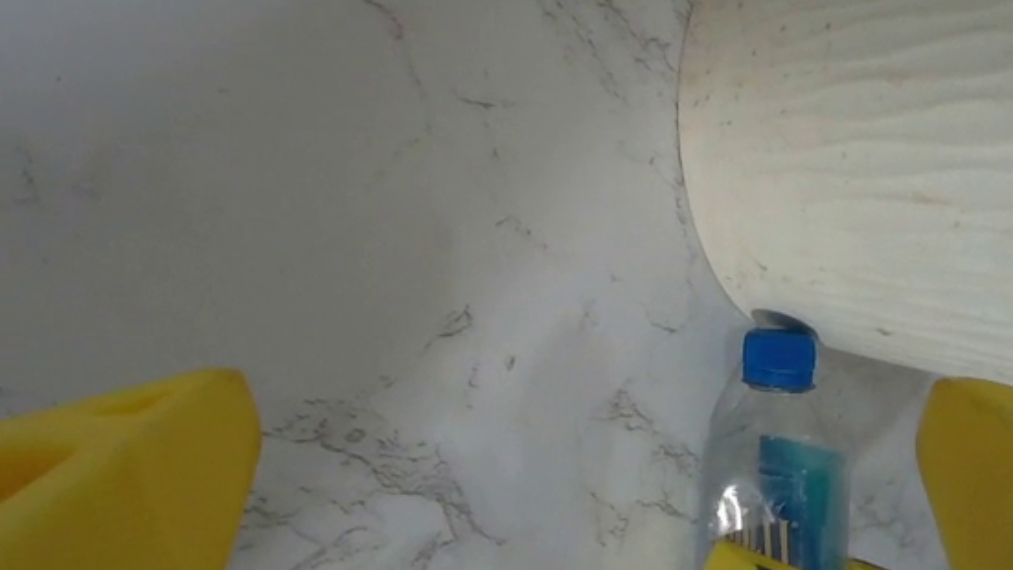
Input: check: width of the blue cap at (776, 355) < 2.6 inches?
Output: Yes.
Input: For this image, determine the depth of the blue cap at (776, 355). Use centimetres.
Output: Roughly 30.3 centimetres.
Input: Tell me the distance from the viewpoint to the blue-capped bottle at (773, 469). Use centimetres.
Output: Estimated at 29.3 centimetres.
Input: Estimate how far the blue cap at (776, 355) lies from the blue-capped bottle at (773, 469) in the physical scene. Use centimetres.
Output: Around 4.6 centimetres.
